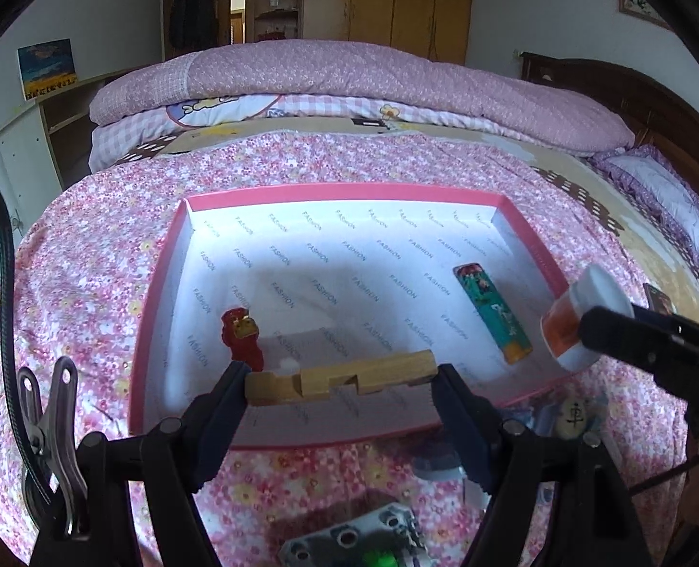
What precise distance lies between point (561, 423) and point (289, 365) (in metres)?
0.176

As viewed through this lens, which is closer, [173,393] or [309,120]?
[173,393]

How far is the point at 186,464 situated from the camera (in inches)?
2.31

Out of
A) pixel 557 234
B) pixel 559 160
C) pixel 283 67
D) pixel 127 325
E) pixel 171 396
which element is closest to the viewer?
pixel 171 396

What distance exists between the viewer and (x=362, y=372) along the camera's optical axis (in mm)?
109

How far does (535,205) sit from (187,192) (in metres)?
0.447

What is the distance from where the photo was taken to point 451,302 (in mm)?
197

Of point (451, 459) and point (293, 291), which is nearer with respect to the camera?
point (451, 459)

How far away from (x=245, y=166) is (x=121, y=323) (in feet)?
0.796

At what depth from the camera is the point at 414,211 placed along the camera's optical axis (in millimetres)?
247

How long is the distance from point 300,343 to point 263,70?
0.634 m

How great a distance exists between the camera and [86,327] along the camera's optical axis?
140 mm

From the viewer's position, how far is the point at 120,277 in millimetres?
181

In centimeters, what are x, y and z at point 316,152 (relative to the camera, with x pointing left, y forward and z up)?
(4.2, 34.8, 16.8)

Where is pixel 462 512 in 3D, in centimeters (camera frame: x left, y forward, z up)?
(-6.1, 11.2, -12.1)

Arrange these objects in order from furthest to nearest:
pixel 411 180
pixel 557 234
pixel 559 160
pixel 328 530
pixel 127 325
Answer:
pixel 559 160 > pixel 411 180 > pixel 557 234 > pixel 127 325 > pixel 328 530

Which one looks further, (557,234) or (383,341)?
(557,234)

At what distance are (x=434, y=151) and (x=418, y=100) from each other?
30.4 centimetres

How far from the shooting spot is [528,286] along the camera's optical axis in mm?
217

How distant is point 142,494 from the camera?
9.4 centimetres

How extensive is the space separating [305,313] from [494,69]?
9.370ft

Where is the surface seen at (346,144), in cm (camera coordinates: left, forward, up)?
(0.3, 40.0, 20.5)

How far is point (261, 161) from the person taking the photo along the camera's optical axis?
33.4 centimetres
